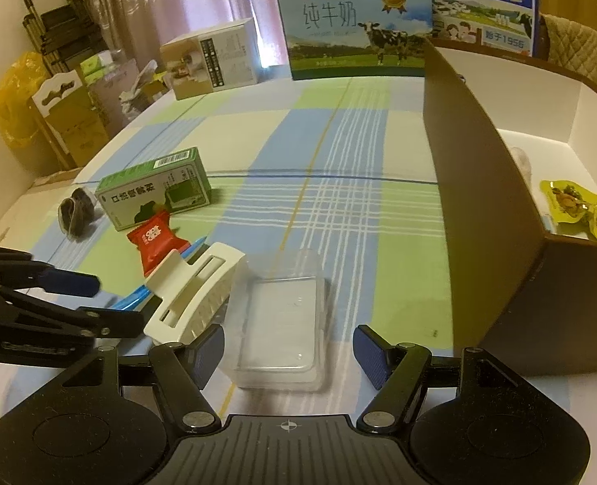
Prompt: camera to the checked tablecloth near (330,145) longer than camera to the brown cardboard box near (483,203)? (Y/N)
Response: Y.

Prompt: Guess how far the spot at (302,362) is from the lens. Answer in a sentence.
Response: It's 17.6 cm away.

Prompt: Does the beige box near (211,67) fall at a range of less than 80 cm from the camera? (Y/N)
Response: Y.

